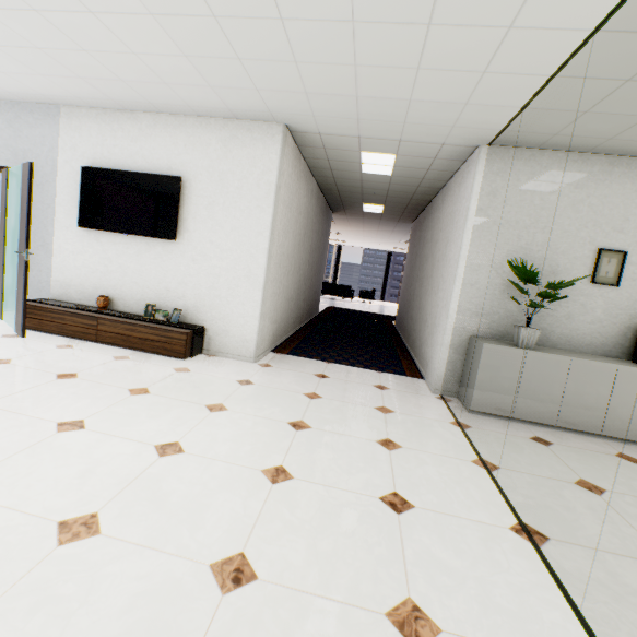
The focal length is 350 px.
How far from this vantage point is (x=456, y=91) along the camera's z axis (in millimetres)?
3012

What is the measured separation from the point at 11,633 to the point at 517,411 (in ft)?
13.6

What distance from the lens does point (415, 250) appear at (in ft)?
27.3

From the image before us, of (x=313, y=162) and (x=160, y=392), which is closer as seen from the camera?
(x=160, y=392)

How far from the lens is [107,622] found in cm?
123

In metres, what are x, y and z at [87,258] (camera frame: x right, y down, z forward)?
(-3.20, -0.84, 4.73)

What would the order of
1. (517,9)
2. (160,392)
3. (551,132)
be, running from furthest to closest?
(551,132) > (160,392) > (517,9)

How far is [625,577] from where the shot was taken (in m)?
1.86

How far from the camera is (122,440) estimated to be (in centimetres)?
234

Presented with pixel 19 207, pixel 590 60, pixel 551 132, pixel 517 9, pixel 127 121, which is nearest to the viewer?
pixel 517 9

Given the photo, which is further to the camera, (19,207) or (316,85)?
(19,207)

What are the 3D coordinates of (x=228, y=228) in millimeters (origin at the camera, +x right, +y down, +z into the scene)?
(-1151, -1151, 4416)

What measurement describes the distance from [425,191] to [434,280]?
1.97 m

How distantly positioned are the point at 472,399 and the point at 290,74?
3.72 meters

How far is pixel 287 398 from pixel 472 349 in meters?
2.22

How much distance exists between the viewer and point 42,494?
1757mm

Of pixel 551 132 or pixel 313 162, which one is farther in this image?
pixel 313 162

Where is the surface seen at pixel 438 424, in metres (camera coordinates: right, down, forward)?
(1.17, 1.03, 3.48)

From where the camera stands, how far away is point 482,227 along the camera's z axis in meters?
4.14

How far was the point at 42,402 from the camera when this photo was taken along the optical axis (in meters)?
2.67

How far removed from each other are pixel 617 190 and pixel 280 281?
4.18m

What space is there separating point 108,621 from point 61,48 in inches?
172

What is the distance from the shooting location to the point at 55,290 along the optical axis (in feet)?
15.9
